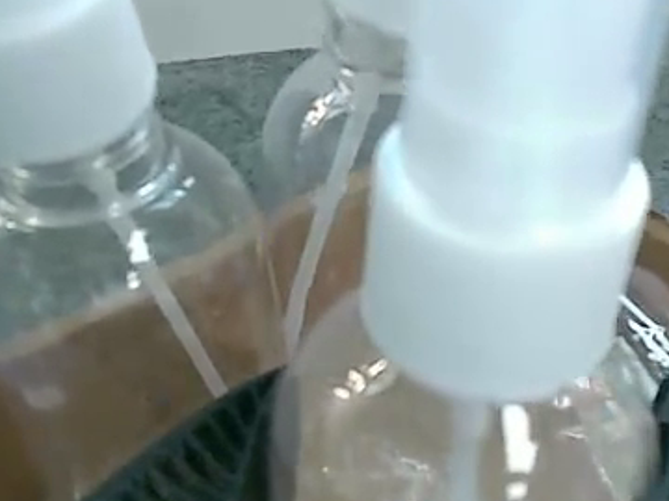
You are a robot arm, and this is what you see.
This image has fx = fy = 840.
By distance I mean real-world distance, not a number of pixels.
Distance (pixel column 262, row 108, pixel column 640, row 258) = 147 mm
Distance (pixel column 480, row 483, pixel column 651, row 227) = 110 mm
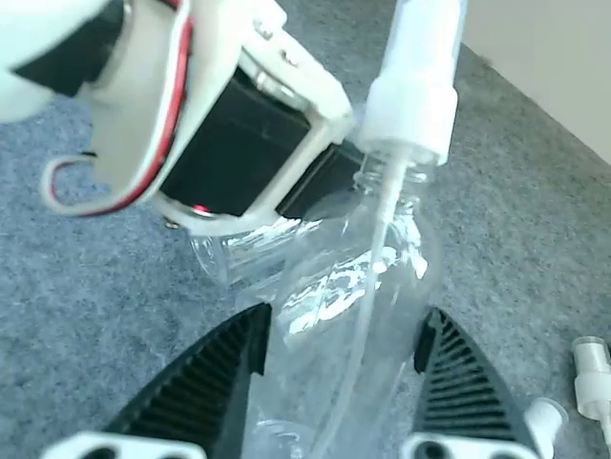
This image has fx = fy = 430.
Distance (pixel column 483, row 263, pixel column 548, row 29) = 266 mm
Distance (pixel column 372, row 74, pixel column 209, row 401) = 355 mm
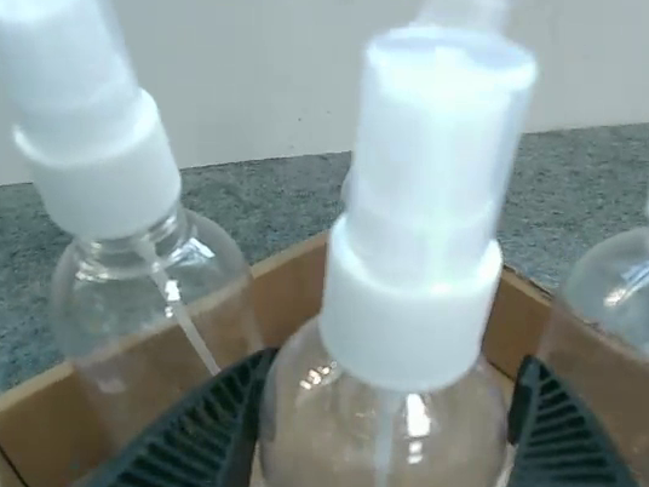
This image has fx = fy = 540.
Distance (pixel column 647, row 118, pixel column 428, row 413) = 334 mm
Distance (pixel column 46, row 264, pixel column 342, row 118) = 169 mm
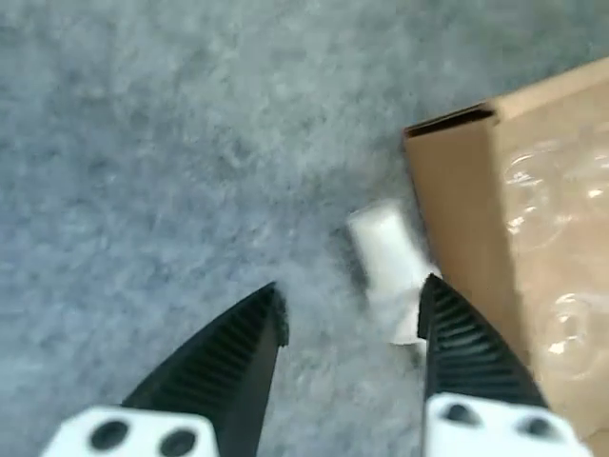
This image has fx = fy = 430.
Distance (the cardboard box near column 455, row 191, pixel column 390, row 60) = 47 mm
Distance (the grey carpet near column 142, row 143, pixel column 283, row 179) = 39 mm
